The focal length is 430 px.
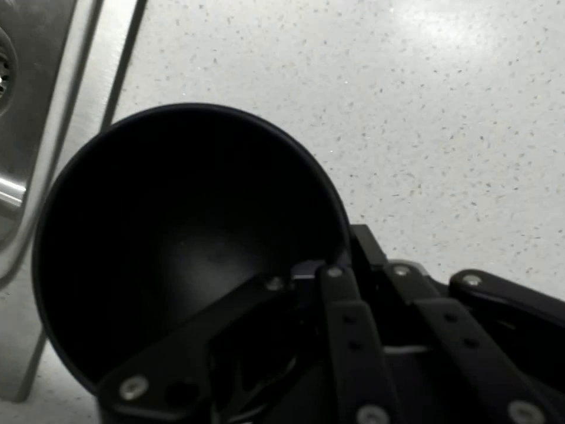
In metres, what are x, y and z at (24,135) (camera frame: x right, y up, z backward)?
(-0.191, 0.057, -0.313)

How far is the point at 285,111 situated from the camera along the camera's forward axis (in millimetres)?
296

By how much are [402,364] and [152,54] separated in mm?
275

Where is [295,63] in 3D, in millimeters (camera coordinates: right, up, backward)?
(8, 100, -293)

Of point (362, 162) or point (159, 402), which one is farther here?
point (362, 162)

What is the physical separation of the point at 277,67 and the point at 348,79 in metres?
0.049

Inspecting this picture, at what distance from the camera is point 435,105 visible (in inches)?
11.45

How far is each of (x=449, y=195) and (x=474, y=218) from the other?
2.3 centimetres

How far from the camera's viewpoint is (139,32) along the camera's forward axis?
0.297 m

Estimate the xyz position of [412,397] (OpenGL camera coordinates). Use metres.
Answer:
(0.025, -0.036, -0.084)

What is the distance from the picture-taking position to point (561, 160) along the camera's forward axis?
290mm

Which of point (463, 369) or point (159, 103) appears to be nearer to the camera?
point (463, 369)

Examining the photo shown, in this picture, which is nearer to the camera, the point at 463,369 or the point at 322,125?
the point at 463,369

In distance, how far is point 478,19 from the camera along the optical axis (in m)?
0.283

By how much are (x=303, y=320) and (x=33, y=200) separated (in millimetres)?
262

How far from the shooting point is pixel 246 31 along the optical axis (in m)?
0.293

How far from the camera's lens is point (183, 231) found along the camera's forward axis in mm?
221

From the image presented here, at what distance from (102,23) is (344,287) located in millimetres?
269

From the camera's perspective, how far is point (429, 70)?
0.289m

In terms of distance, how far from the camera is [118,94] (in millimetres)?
304

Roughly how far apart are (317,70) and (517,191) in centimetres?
15.6
